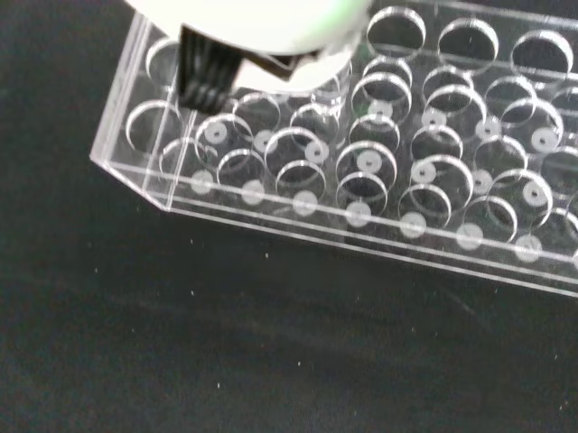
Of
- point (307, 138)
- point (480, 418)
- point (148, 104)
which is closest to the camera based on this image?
point (148, 104)

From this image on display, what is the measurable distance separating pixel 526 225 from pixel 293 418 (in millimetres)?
126

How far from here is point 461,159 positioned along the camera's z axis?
24.2cm

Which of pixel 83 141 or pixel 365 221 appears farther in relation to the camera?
pixel 83 141

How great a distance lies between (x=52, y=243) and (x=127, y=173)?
84mm

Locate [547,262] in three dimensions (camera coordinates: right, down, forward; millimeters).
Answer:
(106, 19, 231)

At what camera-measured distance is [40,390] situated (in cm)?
23.7

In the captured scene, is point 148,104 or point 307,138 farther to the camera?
point 307,138

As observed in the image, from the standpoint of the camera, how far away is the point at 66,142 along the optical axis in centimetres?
26.1

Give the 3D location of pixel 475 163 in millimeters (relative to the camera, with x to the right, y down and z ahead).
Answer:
(80, -23, 241)

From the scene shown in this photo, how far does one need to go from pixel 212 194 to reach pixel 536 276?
0.468 ft

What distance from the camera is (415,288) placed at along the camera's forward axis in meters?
0.235

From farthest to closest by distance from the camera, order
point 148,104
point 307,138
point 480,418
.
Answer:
point 307,138 > point 480,418 > point 148,104

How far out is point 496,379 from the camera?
0.741 ft

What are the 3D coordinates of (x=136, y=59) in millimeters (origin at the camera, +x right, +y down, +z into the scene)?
(-52, -53, 186)

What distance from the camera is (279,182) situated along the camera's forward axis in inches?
9.66

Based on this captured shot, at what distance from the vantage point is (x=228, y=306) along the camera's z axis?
0.785 feet

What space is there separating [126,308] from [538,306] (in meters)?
0.175

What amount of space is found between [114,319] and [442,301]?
5.55 inches

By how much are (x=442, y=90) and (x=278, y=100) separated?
0.073 meters

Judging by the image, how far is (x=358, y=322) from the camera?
234mm

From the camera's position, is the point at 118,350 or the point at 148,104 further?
the point at 118,350

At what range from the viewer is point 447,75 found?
0.798 ft
